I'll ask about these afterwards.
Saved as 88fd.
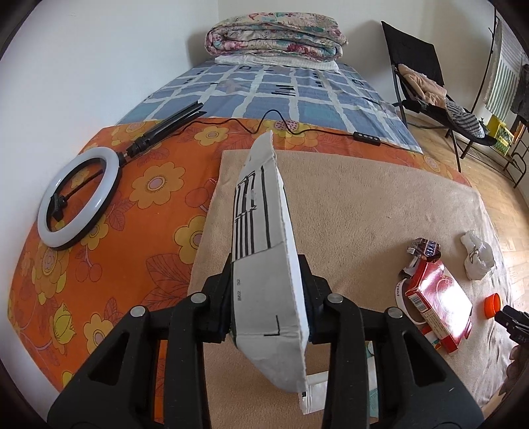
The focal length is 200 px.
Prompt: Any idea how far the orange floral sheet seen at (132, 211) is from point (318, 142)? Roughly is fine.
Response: approx. 14 in

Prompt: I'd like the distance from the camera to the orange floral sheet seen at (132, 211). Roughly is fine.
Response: approx. 11 in

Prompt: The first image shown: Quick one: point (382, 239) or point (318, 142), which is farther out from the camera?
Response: point (318, 142)

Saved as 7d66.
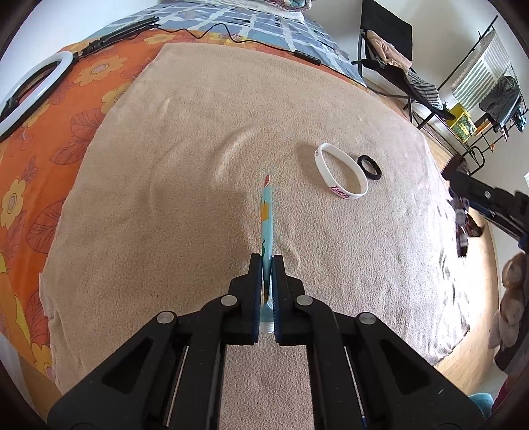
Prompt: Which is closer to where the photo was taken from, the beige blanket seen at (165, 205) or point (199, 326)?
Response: point (199, 326)

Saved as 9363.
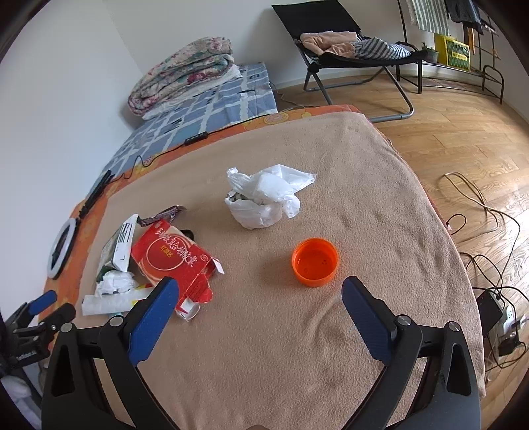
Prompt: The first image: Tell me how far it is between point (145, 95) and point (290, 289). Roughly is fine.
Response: approx. 36 in

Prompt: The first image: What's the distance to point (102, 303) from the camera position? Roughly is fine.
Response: approx. 7 in

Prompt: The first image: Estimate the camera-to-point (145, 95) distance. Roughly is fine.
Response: approx. 25 in

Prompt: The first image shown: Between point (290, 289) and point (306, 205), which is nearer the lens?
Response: point (290, 289)

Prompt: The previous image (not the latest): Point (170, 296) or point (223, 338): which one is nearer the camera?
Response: point (223, 338)

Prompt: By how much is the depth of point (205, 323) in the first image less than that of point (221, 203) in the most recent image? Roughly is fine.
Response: 9 in

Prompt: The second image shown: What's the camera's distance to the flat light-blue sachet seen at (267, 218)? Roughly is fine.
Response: approx. 5 in

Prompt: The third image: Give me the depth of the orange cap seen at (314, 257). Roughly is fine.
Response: approx. 8 in

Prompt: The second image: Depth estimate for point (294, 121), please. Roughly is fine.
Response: approx. 9 in

